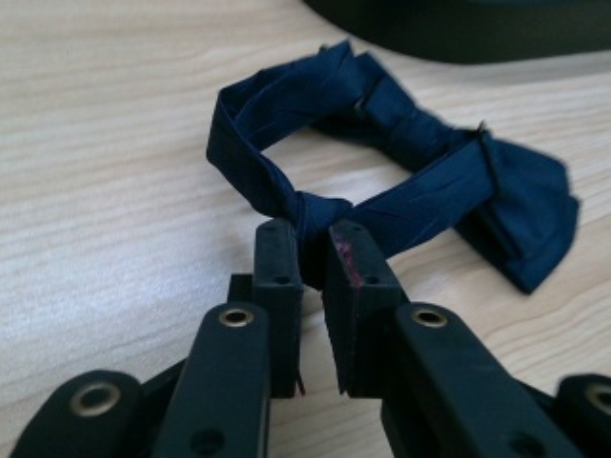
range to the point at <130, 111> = 14 centimeters
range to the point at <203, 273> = 12 centimeters
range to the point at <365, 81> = 15 centimeters
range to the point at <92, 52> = 15 centimeters
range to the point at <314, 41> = 18 centimeters
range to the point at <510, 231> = 12 centimeters
